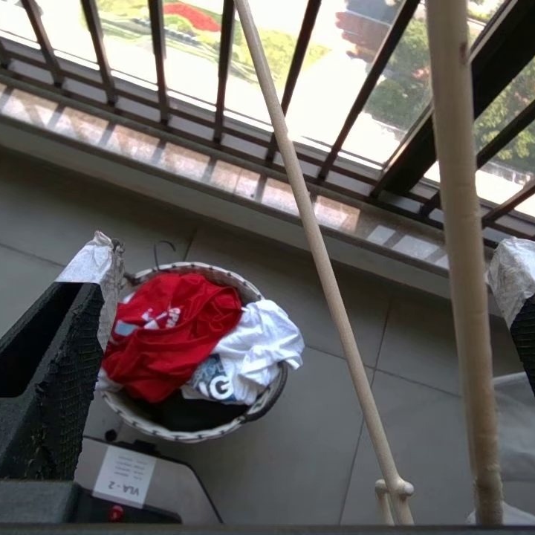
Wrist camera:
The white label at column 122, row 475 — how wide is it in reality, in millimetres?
about 100mm
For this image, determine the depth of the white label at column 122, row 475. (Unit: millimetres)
about 943mm
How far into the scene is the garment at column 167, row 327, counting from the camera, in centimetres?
about 87.8cm
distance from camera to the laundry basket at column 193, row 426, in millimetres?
about 932mm
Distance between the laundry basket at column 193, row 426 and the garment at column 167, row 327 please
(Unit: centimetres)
about 21.0cm
